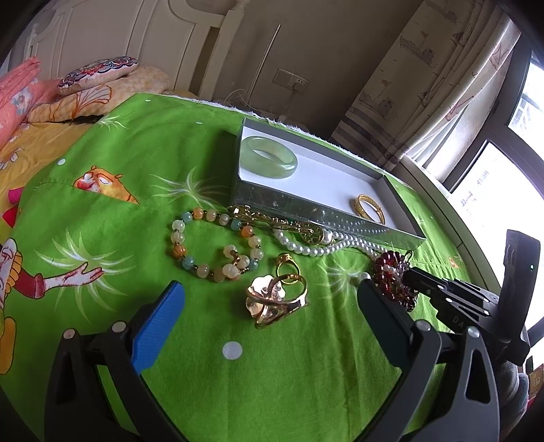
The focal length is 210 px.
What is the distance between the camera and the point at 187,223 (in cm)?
15.5

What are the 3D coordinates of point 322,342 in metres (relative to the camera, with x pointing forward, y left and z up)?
(0.130, -0.037, -0.086)

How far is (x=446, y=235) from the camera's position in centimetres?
43.1

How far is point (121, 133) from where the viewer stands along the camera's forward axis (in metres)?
0.197

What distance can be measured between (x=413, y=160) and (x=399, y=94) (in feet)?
0.968

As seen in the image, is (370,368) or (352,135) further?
(352,135)

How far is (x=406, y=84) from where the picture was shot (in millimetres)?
588

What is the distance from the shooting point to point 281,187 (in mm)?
238

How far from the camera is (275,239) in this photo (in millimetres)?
180

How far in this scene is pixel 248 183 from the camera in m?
0.167

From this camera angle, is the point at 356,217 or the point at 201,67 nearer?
the point at 356,217

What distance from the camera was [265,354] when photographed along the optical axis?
11.2 cm

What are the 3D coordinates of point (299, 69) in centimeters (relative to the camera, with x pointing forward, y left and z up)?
(82.5, -13.8, 76.3)

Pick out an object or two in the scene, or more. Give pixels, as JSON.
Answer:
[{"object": "pastel bead bracelet", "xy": [211, 245]}, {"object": "gold flower ring", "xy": [275, 300]}, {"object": "small gold ring", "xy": [287, 267]}, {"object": "gold chain", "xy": [279, 224]}]

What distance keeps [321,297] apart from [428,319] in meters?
0.170

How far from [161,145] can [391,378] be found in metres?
0.335

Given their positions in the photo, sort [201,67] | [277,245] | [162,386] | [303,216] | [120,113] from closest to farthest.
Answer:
[162,386], [277,245], [303,216], [120,113], [201,67]

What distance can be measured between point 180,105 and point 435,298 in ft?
1.512
